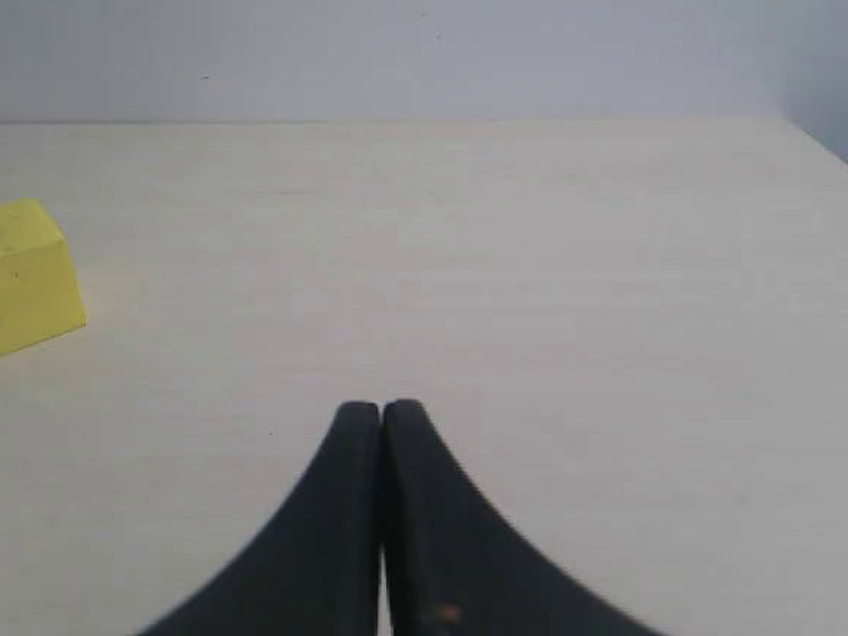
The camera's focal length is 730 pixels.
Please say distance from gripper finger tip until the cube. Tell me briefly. Roughly 32.6 centimeters.
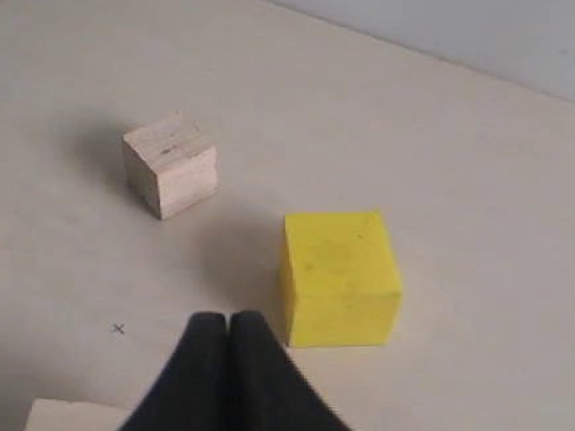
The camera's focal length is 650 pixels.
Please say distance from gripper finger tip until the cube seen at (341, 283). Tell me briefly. Roughly 26.2 centimeters.
